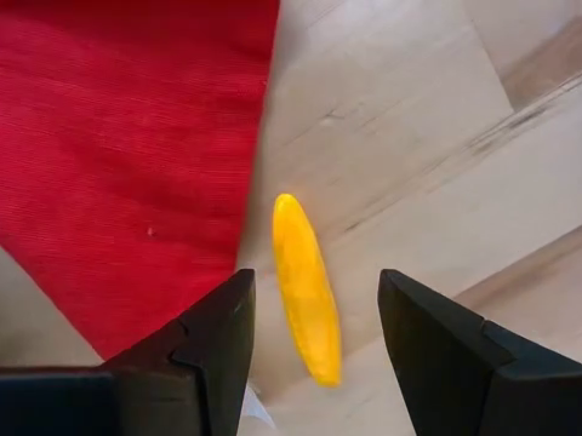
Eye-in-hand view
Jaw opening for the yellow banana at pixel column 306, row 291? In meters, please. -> 0.015 meters.
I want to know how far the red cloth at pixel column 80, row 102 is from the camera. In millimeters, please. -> 104 millimeters.
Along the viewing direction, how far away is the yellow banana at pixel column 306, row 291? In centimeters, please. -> 12.1 centimeters.
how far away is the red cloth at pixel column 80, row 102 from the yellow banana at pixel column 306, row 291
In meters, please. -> 0.082 meters.
